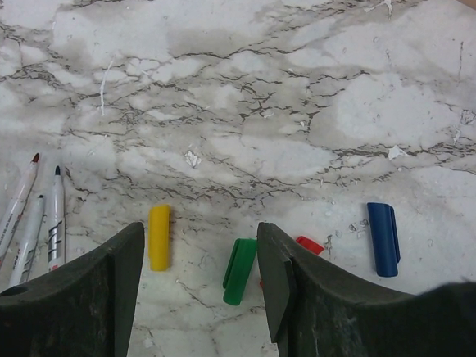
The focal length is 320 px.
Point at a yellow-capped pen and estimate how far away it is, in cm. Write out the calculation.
Pixel: (160, 214)
Edges: (158, 270), (159, 206)
Span in pixels = sqrt((159 - 158)^2 + (270 - 206)^2) = 64 px
Physical span ≈ 4.0 cm
Depth = focal length * physical span / span in pixels = 320 * 4.0 / 64 = 20.0 cm
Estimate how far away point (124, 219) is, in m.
0.217
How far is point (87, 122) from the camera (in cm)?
22.6
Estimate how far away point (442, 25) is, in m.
0.186
